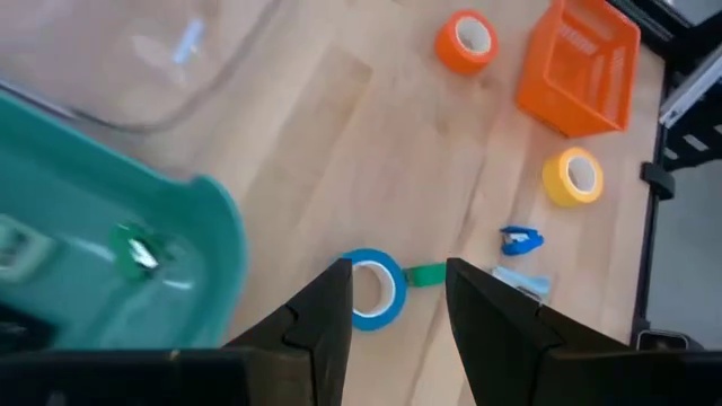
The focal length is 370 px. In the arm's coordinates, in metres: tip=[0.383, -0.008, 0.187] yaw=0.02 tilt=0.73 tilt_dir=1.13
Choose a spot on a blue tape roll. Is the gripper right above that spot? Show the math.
Blue tape roll: at (373, 290)
Going straight down, the gripper lands at: (287, 296)
Gap right in the image ≈ 0.066 m
Gap up in the image ≈ 0.006 m
Image right, in the arm's axes = (cos(yaw), sin(yaw)) = (cos(0.02), sin(0.02)) = (1.000, 0.020)
Image up, in the arm's axes = (-sin(yaw), cos(yaw)) = (-0.020, 1.000)
Move = gap right × image right + gap up × image up = 0.066 × (1.000, 0.020) + 0.006 × (-0.020, 1.000) = (0.066, 0.007) m
Goal = tip + move = (0.383, -0.008) + (0.066, 0.007) = (0.449, -0.001) m
Distance to move = √(0.066² + 0.007²) = 0.066 m
Lined up (within 0.02 m)? 0.066 ≥ 0.02, so no
